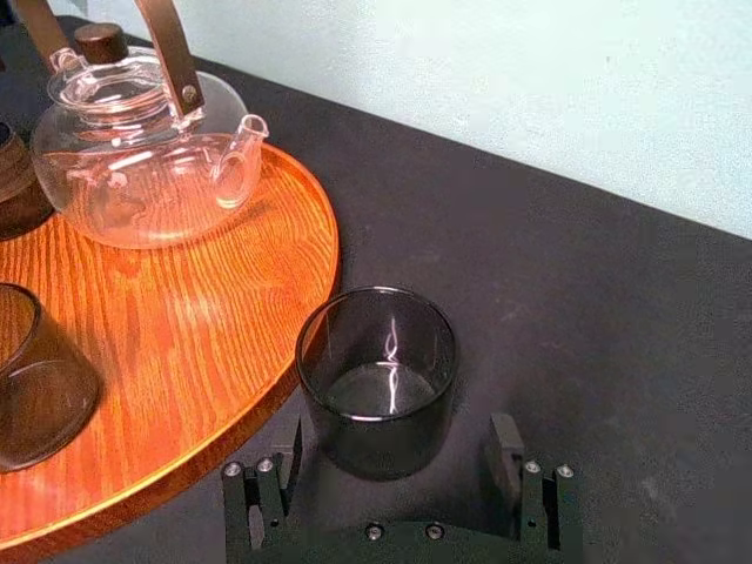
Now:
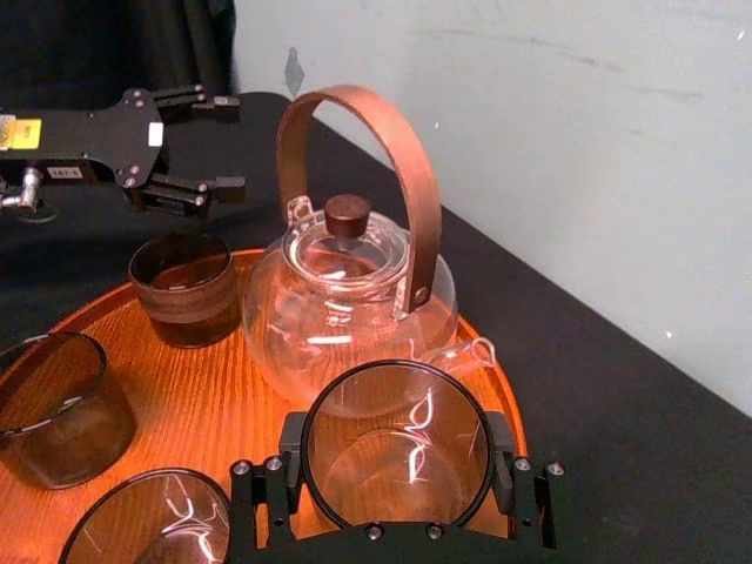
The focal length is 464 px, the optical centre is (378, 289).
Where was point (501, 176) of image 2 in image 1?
[291, 24]
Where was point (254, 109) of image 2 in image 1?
hidden
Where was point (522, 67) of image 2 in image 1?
out of view
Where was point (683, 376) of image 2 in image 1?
[475, 151]
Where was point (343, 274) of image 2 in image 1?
[117, 97]
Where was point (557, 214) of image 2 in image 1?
[346, 43]
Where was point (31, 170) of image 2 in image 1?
out of view
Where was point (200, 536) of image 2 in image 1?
hidden
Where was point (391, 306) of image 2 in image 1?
[170, 116]
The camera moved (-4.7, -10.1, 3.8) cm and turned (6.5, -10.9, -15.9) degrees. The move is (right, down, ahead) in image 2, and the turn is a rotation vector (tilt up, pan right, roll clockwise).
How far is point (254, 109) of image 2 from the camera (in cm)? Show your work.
In image 1: hidden, so can't triangulate
Estimated depth ~ 72.5 cm
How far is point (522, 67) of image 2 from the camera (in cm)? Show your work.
In image 1: out of view, so can't triangulate
Estimated depth ~ 38.0 cm
